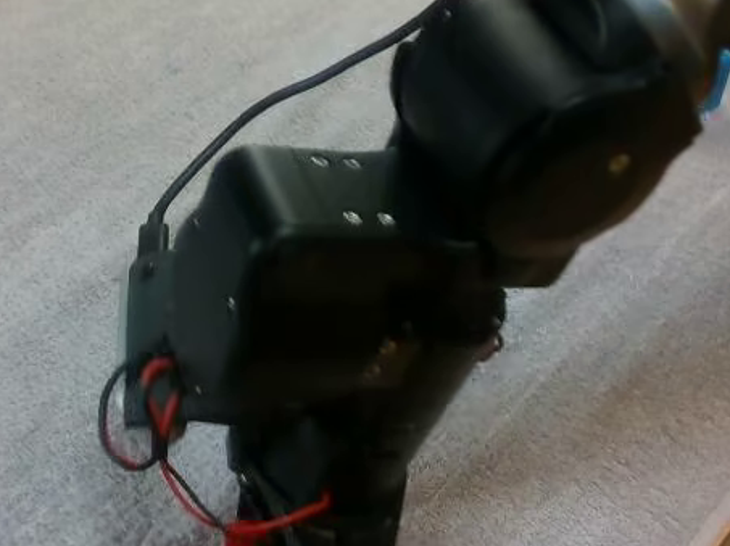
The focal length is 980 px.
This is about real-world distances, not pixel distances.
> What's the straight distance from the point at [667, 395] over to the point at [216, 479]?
243 mm.
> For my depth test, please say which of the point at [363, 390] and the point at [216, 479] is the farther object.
The point at [216, 479].
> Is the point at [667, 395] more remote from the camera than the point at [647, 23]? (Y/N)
Y.
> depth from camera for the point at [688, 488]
485 mm.
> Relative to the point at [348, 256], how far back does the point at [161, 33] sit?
499 mm.
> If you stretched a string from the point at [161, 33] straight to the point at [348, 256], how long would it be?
553 mm.
